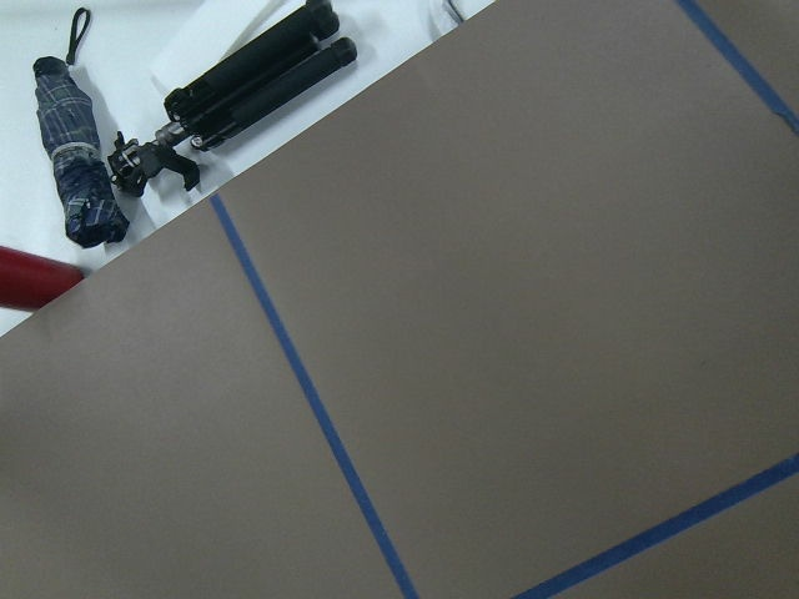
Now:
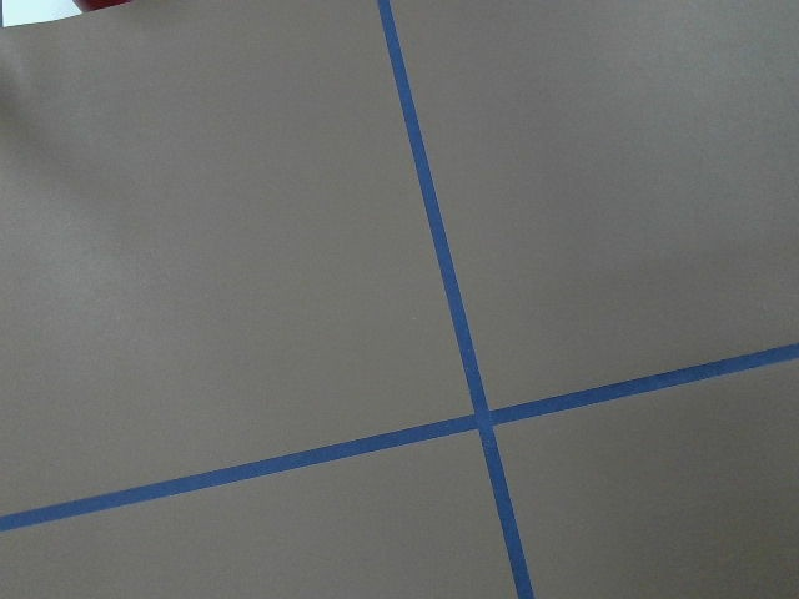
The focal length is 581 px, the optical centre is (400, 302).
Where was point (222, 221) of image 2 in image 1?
[163, 499]
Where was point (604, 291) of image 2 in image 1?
[511, 484]
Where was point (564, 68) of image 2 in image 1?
[417, 259]
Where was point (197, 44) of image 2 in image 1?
[100, 333]
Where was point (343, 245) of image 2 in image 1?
[268, 496]
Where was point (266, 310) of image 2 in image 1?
[220, 575]
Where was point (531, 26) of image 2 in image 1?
[376, 225]
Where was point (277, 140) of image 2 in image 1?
[187, 408]
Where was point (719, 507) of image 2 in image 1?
out of view
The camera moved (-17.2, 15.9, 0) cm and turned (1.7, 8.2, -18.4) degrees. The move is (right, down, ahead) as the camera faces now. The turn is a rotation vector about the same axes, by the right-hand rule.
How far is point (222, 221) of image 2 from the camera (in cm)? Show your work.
In image 1: (163, 499)
Lens distortion: small
With the camera's turn undone = (163, 499) rotated by (-1.7, -8.2, 18.4) degrees = (-2, 428)
Disparity in x = -2 - 222 = -224 px
Pixels from centre = -2 - 400 = -402 px
Depth = (focal length * move right - pixels from centre * move ahead) / disparity = (581 * (-17.2) - (-402) * 0) / (-224) = (-9993.2 - 0) / (-224) = -9993.2 / (-224) = 44.6 cm
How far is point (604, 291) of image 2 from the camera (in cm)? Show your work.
In image 1: (511, 484)
Lens distortion: small
With the camera's turn undone = (511, 484) rotated by (-1.7, -8.2, 18.4) degrees = (363, 514)
Disparity in x = 363 - 604 = -241 px
Pixels from centre = 363 - 400 = -37 px
Depth = (focal length * move right - pixels from centre * move ahead) / disparity = (581 * (-17.2) - (-37) * 0) / (-241) = (-9993.2 - 0) / (-241) = -9993.2 / (-241) = 41.5 cm
